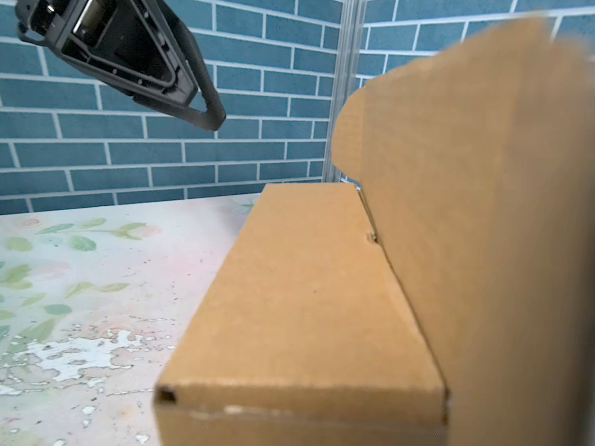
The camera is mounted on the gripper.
the spot at (298, 152) range from camera (inches):
29.8
lens-to-box near (303, 339) distance (inches):
2.5
the spot at (579, 19) compared to the spot at (369, 307), nearer:
spot at (369, 307)
measured depth of the spot at (257, 327) (inches):
2.6
the spot at (344, 292) z distance from camera (inches):
3.0
